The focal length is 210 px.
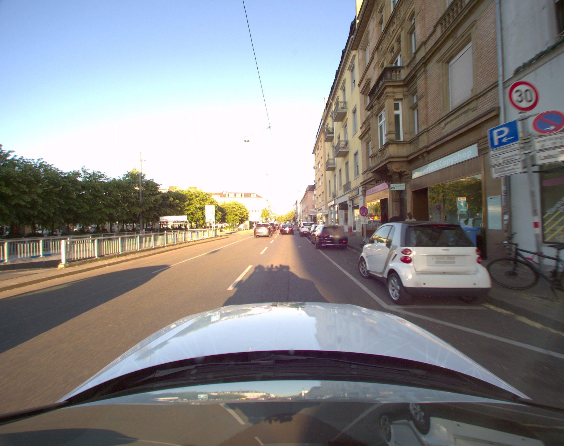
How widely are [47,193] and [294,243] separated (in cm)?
2132

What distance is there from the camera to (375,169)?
40.4 feet

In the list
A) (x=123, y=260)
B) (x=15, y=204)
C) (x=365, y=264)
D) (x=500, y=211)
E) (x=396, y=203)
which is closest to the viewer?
(x=365, y=264)

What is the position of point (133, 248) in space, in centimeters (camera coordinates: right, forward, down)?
(-876, 1213, 151)

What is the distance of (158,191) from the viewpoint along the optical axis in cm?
2936

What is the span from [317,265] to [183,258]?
6.89m

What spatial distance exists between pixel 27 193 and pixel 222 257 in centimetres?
1840

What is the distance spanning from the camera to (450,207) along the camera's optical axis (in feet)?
34.9

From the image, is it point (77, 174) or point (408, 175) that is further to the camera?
point (77, 174)

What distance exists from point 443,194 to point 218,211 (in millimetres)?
37518

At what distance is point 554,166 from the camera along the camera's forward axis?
5320 millimetres

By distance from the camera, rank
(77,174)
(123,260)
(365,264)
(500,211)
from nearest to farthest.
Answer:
(365,264)
(500,211)
(123,260)
(77,174)

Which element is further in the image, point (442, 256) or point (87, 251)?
point (87, 251)

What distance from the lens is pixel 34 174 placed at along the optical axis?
1698cm

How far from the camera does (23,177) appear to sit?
625 inches

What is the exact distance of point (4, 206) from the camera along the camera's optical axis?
14.6 m

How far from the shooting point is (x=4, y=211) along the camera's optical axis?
15.0m

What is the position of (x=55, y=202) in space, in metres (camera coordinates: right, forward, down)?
(-19.55, 17.92, -1.59)

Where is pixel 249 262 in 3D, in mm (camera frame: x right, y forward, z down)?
(-1468, 8542, 1614)

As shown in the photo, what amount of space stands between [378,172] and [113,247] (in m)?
15.0

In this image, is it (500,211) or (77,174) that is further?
(77,174)

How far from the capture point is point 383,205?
50.9 ft

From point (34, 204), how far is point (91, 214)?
477cm
